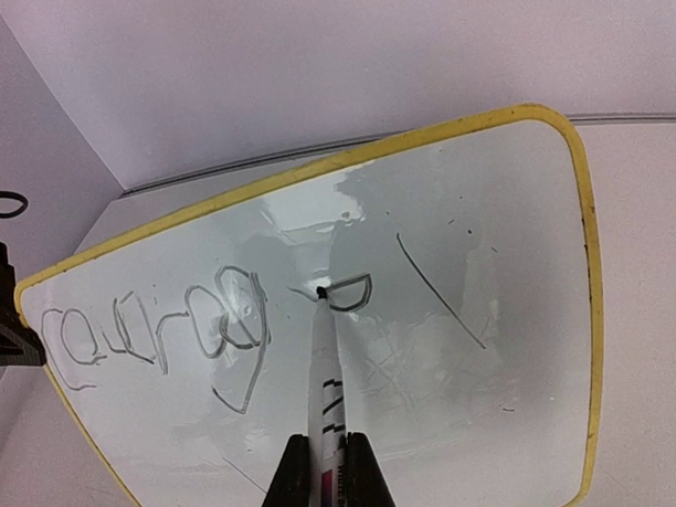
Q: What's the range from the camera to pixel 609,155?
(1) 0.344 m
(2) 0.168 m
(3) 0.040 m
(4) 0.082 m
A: 1
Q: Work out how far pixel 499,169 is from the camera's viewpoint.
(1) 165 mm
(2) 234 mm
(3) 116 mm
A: 3
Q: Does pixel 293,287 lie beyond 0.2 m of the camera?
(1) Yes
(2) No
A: 2
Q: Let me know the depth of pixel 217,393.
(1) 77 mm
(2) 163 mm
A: 2
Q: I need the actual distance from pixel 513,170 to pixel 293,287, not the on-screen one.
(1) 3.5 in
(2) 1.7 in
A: 1
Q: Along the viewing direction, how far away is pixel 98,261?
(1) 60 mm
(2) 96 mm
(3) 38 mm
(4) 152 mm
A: 4
